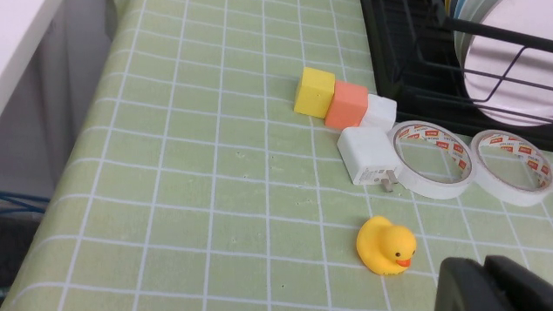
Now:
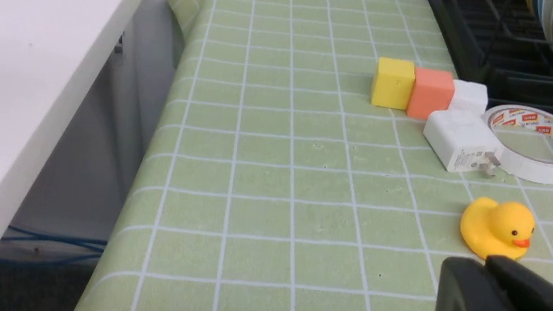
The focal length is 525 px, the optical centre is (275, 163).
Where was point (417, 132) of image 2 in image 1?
[331, 144]
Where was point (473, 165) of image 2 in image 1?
[375, 180]
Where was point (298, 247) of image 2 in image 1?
[213, 259]
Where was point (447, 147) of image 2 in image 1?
[354, 164]
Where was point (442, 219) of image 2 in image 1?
[343, 231]
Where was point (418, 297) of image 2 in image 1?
[313, 306]
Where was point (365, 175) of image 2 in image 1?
[280, 186]
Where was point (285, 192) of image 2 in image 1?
[206, 203]
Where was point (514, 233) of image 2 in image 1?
[397, 254]
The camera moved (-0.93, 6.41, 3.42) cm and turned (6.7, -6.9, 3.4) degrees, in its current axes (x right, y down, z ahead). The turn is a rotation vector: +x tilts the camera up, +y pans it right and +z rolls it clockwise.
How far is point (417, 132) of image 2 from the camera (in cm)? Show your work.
In image 1: (331, 144)
Lens distortion: small
Without the rotation = (331, 144) rotated by (-6.7, 6.9, -3.4) degrees = (397, 200)
Disparity in y = 200 - 132 = 68 px
Pixels from centre = 200 - 163 = 37 px
Depth = (focal length * move down - pixels from centre * move ahead) / disparity = (525 * 6.41 - 37 * 3.42) / 68 = (3365.25 - 126.54) / 68 = 3238.71 / 68 = 47.6 cm
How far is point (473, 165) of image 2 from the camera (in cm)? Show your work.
In image 1: (375, 180)
Lens distortion: small
Without the rotation = (375, 180) rotated by (-6.7, 6.9, -3.4) degrees = (447, 235)
Disparity in y = 235 - 165 = 70 px
Pixels from centre = 235 - 163 = 72 px
Depth = (focal length * move down - pixels from centre * move ahead) / disparity = (525 * 6.41 - 72 * 3.42) / 70 = (3365.25 - 246.24) / 70 = 3119.01 / 70 = 44.6 cm
